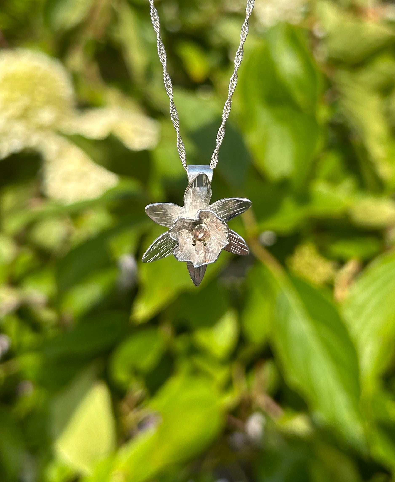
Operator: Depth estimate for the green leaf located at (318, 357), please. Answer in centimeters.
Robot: Approx. 30 cm.
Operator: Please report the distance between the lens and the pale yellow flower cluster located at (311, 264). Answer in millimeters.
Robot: Approx. 342 mm.
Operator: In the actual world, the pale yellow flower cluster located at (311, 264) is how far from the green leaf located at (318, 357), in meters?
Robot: Approx. 0.06 m.
